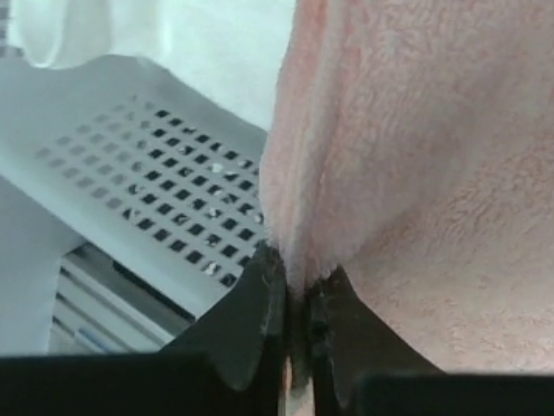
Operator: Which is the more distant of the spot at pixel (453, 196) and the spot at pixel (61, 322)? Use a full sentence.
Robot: Checking the spot at pixel (453, 196) against the spot at pixel (61, 322), the farther from the camera turns out to be the spot at pixel (61, 322).
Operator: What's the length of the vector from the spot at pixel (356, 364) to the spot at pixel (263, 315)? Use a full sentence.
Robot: distance from the spot at pixel (356, 364) to the spot at pixel (263, 315) is roughly 22 mm
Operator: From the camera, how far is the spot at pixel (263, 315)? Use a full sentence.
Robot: From the viewpoint of this photo, the spot at pixel (263, 315) is 95 mm away.
